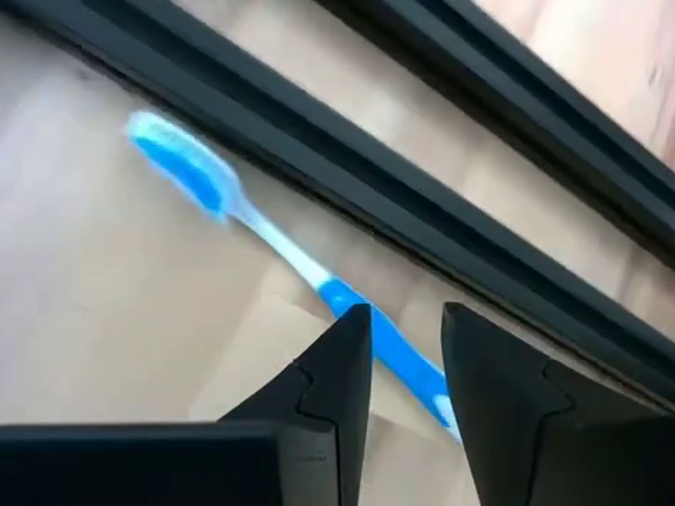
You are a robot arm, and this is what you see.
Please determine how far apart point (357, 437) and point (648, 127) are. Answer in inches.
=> about 7.0 inches
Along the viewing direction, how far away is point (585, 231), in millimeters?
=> about 168 millimeters
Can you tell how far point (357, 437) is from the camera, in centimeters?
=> about 7.8 centimeters
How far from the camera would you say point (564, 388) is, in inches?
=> about 2.5 inches
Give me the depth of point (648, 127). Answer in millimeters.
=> about 177 millimeters
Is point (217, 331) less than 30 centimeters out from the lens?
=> yes
